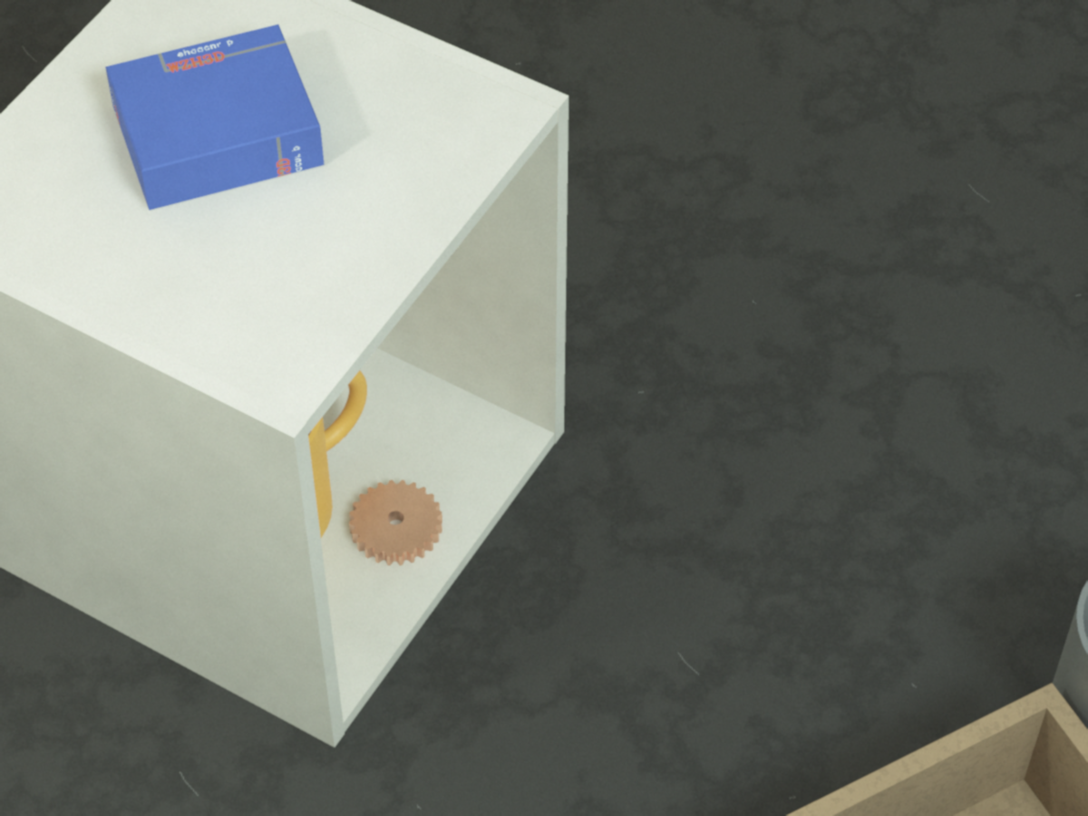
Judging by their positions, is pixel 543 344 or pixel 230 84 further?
pixel 543 344

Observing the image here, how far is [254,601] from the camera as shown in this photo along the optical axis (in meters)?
1.228

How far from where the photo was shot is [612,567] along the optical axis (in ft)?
4.491

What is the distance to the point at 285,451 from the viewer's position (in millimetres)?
1100

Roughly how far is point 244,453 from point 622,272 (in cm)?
41.9

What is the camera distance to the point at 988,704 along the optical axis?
1.319 meters

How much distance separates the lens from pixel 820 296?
4.852 feet

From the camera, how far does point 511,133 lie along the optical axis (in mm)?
1191

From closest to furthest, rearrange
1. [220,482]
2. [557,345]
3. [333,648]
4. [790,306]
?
[220,482] < [333,648] < [557,345] < [790,306]

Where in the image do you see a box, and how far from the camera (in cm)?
(215,116), 116.0 cm

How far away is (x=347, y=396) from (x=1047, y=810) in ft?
1.441

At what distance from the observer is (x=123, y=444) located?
1.180 meters

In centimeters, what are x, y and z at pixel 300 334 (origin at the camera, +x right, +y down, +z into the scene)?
(-10.6, -3.2, 112.1)

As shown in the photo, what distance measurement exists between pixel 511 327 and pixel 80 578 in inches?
10.20

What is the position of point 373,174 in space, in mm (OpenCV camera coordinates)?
(-78, -107, 1176)

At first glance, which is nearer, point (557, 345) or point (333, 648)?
point (333, 648)

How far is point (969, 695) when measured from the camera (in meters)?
1.322

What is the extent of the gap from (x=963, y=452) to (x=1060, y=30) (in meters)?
0.337
